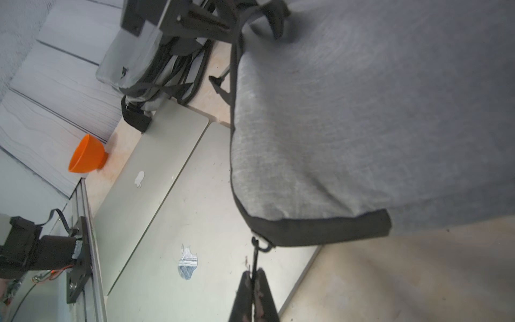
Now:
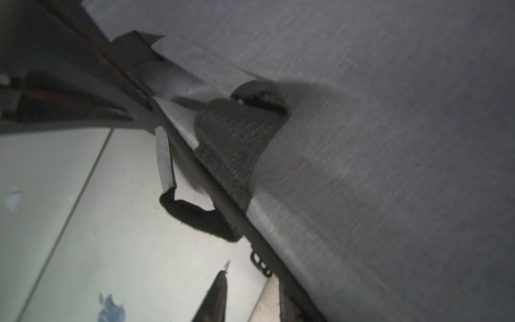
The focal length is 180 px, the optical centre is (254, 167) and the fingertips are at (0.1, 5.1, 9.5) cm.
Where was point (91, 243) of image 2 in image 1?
[182, 207]
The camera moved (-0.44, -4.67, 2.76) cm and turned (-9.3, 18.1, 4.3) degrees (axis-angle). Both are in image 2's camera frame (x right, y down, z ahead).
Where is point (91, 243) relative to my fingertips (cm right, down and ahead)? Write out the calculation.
Same point in image 1: (182, 207)
Lens distortion: small
Without the rotation = (182, 207) rotated by (9.3, -18.1, -4.3) degrees = (110, 190)
Shift in y = 190 − 243 = -53 px
Pixels from centre = 190 − 167 = 23 px
Depth = (focal length × move down − pixels from centre × move ahead) ÷ shift = (180 × (-4.67) − 23 × 2.76) ÷ (-53) = (-840.6 − 63.48) ÷ (-53) = -904.08 ÷ (-53) = 17.1 cm
Right of the camera ≈ -15.5 cm
Down from the camera ≈ 6.7 cm
Offset = (right, down, depth) − fingertips = (-15.5, 6.7, 17.1) − (0.1, 5.1, 9.5) = (-15.6, 1.6, 7.6) cm
Between the fingers? no
